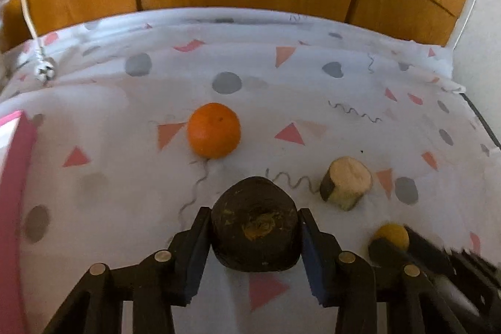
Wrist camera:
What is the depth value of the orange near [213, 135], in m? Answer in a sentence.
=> The estimated depth of the orange near [213, 135] from the camera is 0.145 m.
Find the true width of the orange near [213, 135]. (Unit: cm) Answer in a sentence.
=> The physical width of the orange near [213, 135] comes out to 3.7 cm.
